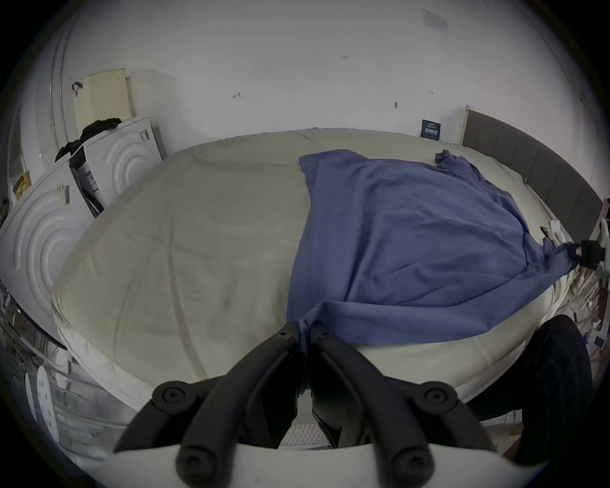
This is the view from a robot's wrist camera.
Input: Point (x=374, y=280) further away than point (x=244, y=261)? Yes or no?
Output: no
Input: From where this photo was taken, how far away is point (x=223, y=220)? Tell me briefly.
Output: Close to 27.7 centimeters.
Input: Give the depth of point (x=393, y=367) relative to the camera. Tell me briefly.
Output: The camera is 12.1 centimeters from point (x=393, y=367).
Input: Is point (x=311, y=204) less than 35 centimeters away from where the picture was taken? Yes or no?
Output: yes
Input: What is the distance between the camera and point (x=218, y=192)? Tell me briefly.
Output: Close to 34.9 centimeters.
Input: At what distance from the camera does point (x=370, y=183) appear? Tell me briefly.
Output: It's about 32.0 centimeters away.
